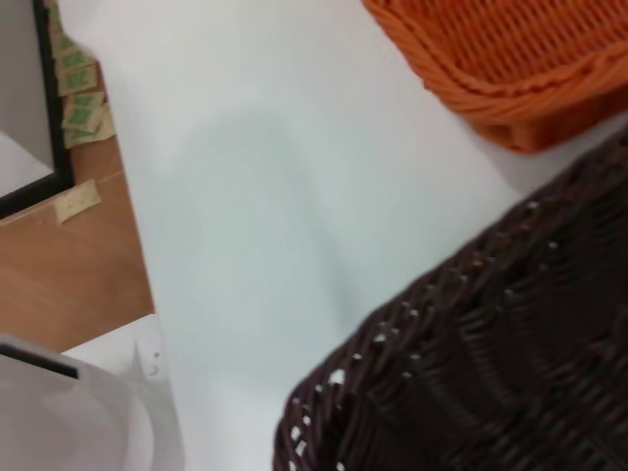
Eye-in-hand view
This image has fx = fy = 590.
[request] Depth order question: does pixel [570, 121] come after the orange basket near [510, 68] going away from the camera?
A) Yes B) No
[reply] B
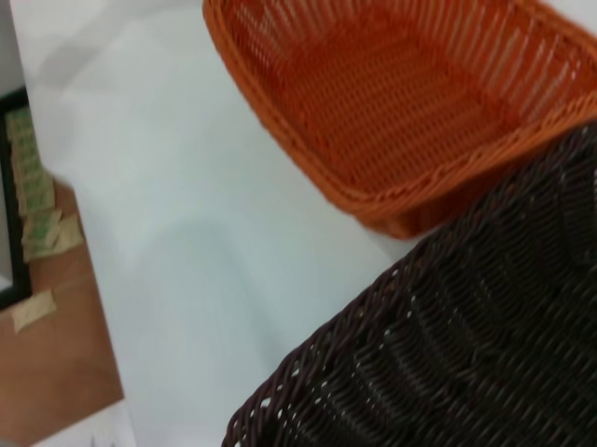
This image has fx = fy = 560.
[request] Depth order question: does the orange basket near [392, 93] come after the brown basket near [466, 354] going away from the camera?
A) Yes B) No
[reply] A
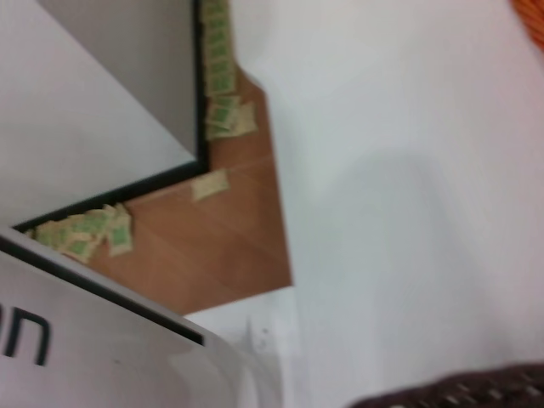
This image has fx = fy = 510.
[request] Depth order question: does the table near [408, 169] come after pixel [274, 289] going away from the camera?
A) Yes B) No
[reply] B
